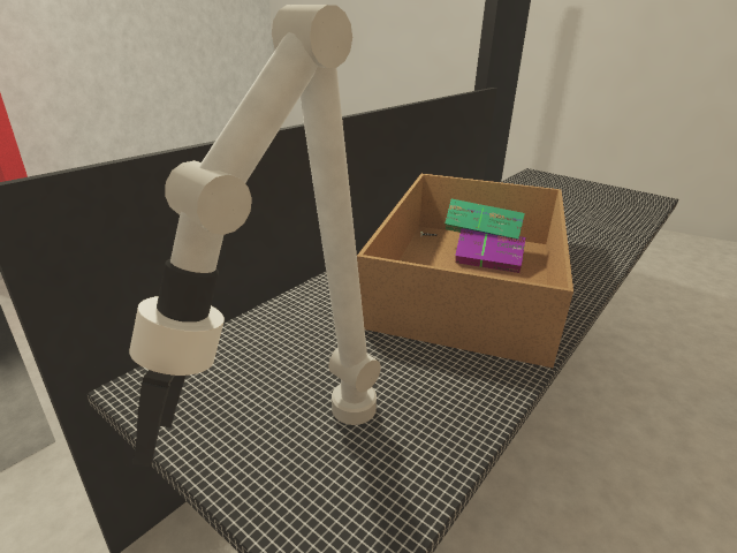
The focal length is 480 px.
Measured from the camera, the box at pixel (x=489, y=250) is 1.25 metres away.
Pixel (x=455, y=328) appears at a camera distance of 0.94 metres.
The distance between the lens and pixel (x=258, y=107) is 0.45 metres.
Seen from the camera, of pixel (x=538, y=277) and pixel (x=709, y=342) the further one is pixel (x=709, y=342).
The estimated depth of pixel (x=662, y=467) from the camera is 1.56 metres.
